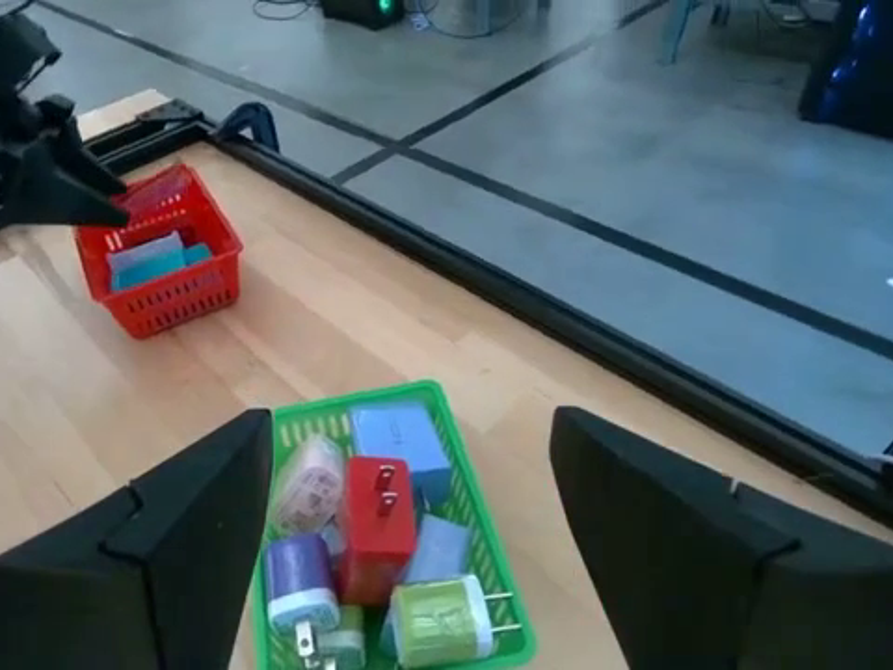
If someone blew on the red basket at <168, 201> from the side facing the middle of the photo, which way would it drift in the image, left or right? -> left
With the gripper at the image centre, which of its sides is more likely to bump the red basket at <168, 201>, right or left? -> left
